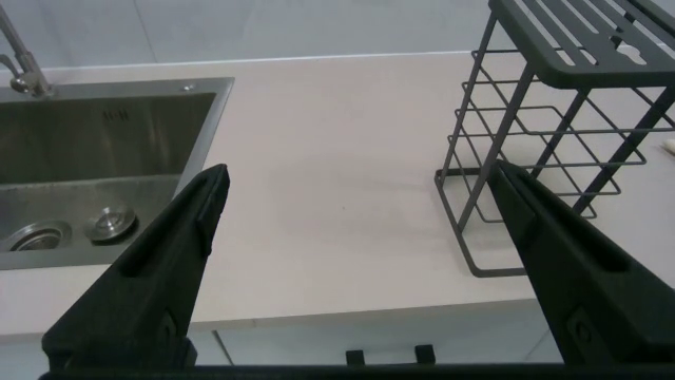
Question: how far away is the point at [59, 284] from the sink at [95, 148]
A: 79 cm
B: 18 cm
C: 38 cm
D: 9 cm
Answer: C

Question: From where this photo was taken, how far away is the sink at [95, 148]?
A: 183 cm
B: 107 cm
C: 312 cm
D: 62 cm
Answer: D

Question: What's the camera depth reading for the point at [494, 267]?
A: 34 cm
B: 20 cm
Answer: A

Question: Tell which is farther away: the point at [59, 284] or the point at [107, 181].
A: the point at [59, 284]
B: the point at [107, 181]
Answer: B

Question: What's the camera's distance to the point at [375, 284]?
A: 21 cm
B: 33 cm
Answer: B

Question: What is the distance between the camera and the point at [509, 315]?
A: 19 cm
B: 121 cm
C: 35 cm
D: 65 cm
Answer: C

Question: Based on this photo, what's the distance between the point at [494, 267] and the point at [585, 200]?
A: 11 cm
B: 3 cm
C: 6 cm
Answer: A

